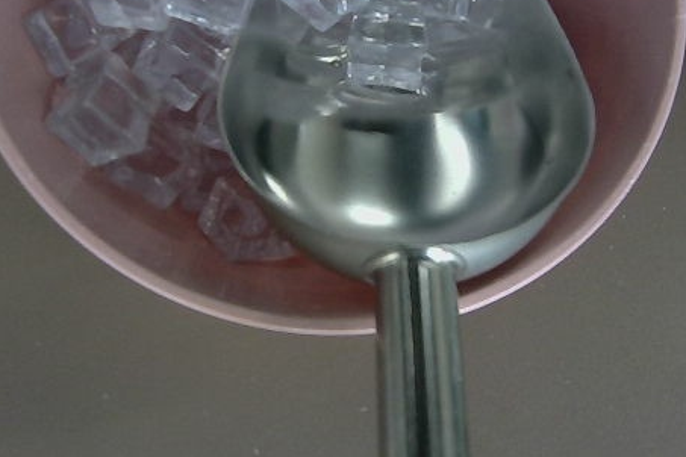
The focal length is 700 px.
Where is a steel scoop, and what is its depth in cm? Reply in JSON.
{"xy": [409, 191], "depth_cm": 13.3}
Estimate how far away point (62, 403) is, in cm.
24.8
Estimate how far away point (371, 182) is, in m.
0.135
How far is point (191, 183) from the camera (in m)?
0.225
